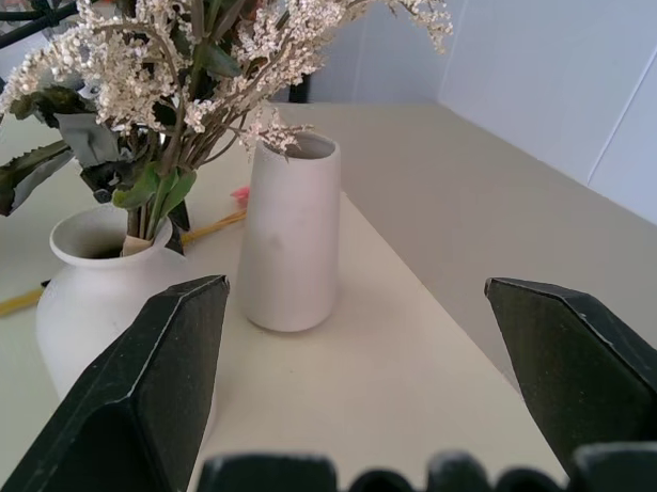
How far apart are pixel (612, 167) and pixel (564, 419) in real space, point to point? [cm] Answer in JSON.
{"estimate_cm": 66.3}
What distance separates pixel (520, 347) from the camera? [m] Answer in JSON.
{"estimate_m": 0.090}
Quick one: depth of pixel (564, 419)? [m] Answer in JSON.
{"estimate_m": 0.075}
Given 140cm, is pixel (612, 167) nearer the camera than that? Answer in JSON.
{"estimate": true}
